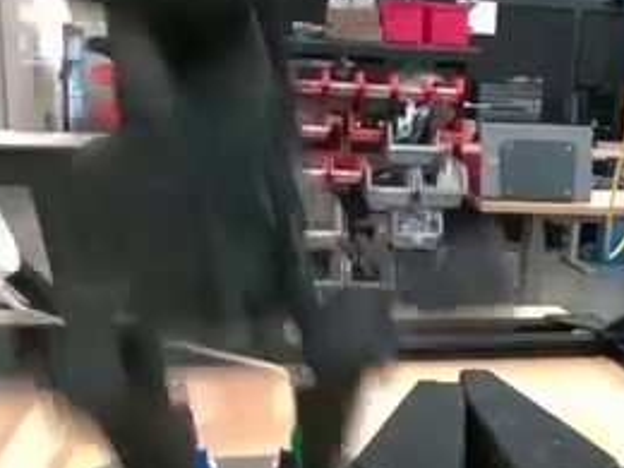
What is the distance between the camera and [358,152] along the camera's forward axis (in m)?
2.27

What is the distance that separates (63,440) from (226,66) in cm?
44.8

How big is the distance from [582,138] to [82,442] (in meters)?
1.99

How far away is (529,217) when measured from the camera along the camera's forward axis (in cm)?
240.1

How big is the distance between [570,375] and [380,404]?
19.4cm

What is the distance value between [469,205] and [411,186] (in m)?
0.22

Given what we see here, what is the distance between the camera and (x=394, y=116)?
2.25 meters

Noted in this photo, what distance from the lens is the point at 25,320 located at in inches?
30.30

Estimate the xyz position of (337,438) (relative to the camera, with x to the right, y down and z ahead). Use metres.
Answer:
(0.008, 0.062, 0.233)

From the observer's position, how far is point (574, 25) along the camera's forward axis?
12.565ft

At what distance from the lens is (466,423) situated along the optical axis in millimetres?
85

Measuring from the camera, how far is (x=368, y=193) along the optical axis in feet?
7.34

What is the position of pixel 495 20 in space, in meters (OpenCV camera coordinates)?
(0.918, -1.057, 3.837)

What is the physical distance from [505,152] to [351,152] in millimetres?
454

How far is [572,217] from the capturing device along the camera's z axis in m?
2.23

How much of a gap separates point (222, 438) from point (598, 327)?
416 mm

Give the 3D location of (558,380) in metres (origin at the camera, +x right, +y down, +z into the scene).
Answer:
(0.227, 0.135, 0.694)

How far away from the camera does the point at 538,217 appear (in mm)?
2293

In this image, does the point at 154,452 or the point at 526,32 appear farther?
the point at 526,32
